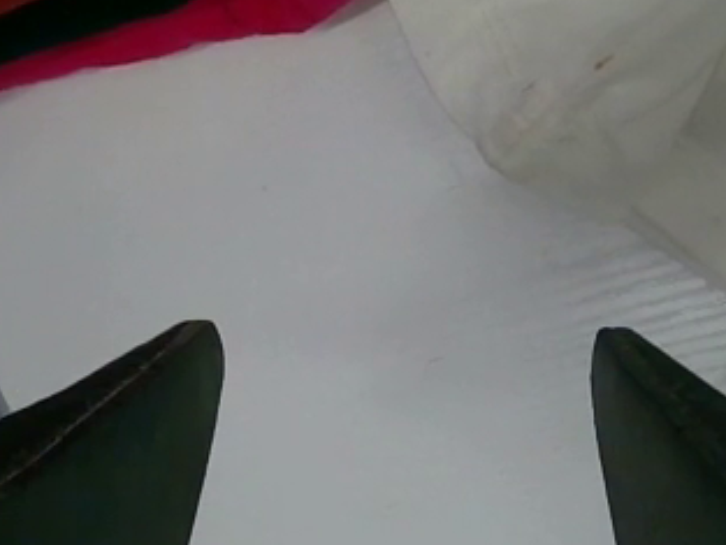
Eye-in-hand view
1. Say the depth of pixel (295, 15). A rough figure will do. Answer in a sentence.
In this image, the depth of pixel (295, 15) is roughly 214 mm.
2. From where the camera is, is pixel (516, 416) the more distant one compared to pixel (128, 441)?
Yes
3. Please determine how far apart pixel (251, 485) and pixel (5, 267) are. A rough figure will do. Answer in a sentence.
In the real scene, pixel (251, 485) and pixel (5, 267) are separated by 112 mm, point to point.
4. Tell me the distance from the viewpoint to pixel (5, 267). A rough figure will do. Tell me briefly.
Judging by eye, pixel (5, 267) is 318 mm from the camera.
5. Give me the depth of pixel (258, 474). A rough figure will do. Tell me briefly.
Pixel (258, 474) is at a depth of 300 mm.
6. How far into the scene is pixel (251, 485), counting from the camera? A rough figure will do. Tell me briefly.
Looking through the camera, pixel (251, 485) is about 303 mm away.
7. How far apart, point to point, are pixel (295, 15) and pixel (258, 474)? A rough figure will do. Tell me briefly.
The 3D distance between pixel (295, 15) and pixel (258, 474) comes to 154 mm.
8. Is the gap between the camera and pixel (33, 189) smaller than 680 mm?
Yes
